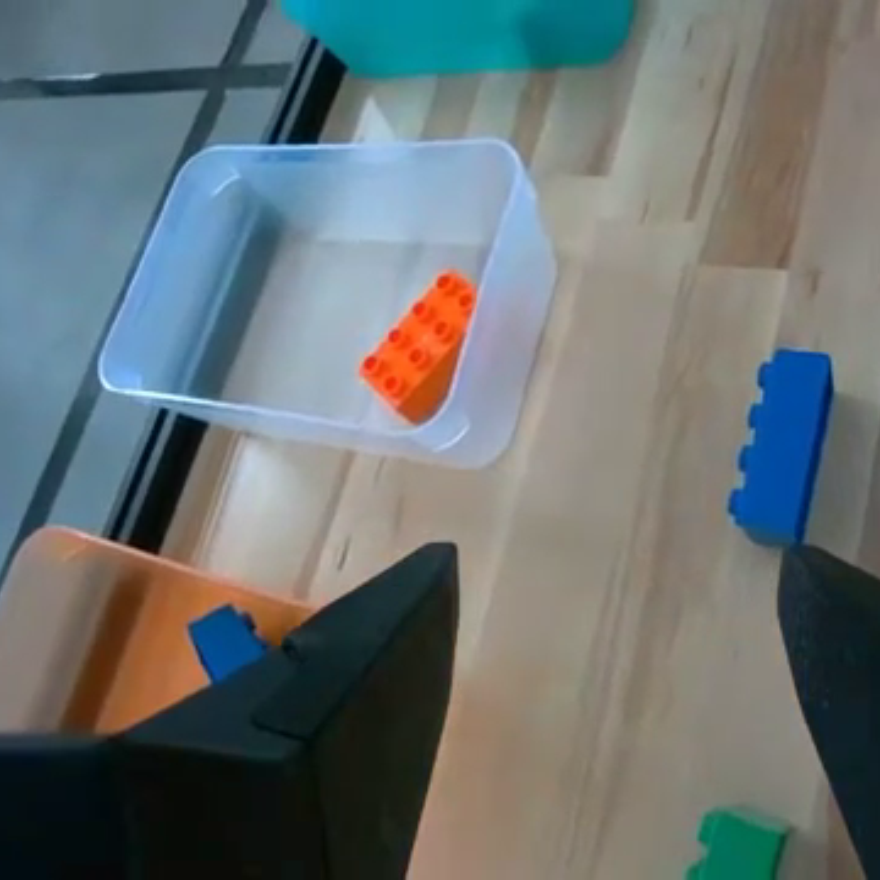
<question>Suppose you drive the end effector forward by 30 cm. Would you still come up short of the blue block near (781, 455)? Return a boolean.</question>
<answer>false</answer>
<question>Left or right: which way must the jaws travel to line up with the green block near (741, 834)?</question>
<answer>Should be right.</answer>
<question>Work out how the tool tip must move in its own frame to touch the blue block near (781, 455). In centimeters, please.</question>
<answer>Move 6.4 cm right, 3.9 cm down and 15.5 cm forward.</answer>
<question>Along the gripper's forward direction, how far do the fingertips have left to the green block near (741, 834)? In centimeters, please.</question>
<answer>Close to 8.9 cm.</answer>
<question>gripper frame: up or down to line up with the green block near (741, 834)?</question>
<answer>You'd move down.</answer>
